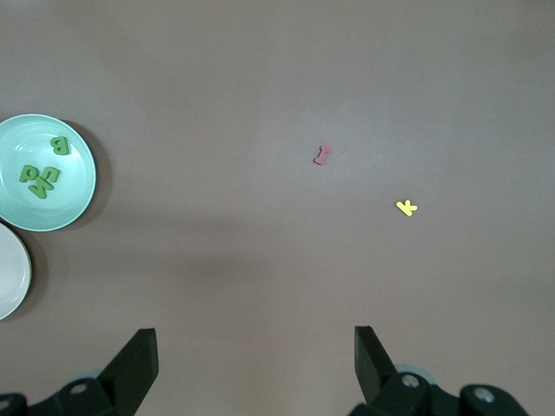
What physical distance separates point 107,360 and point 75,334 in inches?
2.92

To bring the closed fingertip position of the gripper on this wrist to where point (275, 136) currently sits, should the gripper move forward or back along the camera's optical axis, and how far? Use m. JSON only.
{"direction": "forward", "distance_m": 0.422}

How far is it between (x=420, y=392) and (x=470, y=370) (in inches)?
26.24

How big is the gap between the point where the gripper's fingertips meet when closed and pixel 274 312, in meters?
0.469

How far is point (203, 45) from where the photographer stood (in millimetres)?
570

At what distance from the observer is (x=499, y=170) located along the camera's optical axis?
59.2cm

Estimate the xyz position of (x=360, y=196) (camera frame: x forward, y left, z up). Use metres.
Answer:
(0.596, -0.144, 0.023)

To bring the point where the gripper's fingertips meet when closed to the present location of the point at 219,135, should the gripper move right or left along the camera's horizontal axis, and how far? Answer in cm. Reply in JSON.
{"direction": "left", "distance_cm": 9.3}

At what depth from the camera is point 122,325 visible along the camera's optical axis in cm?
61.6

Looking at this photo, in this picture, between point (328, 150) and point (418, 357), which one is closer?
point (328, 150)

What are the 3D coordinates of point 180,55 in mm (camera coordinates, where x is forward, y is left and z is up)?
(572, 169, 263)

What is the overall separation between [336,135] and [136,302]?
470 millimetres

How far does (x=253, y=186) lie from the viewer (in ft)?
1.947

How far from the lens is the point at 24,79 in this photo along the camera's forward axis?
0.573m

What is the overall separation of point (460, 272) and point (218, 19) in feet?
2.028

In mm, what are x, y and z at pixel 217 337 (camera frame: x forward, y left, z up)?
(618, 115, -237)

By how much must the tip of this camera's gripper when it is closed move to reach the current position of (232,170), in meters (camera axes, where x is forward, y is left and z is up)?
(0.427, 0.071, 0.128)

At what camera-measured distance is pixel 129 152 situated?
58.7 cm

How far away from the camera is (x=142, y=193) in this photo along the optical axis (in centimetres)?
59.3

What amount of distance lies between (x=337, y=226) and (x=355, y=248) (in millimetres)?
52

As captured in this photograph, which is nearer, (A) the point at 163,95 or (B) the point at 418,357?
(A) the point at 163,95

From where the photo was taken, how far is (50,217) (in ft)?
1.912

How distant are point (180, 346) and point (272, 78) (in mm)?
512

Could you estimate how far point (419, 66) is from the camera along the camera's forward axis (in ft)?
1.887
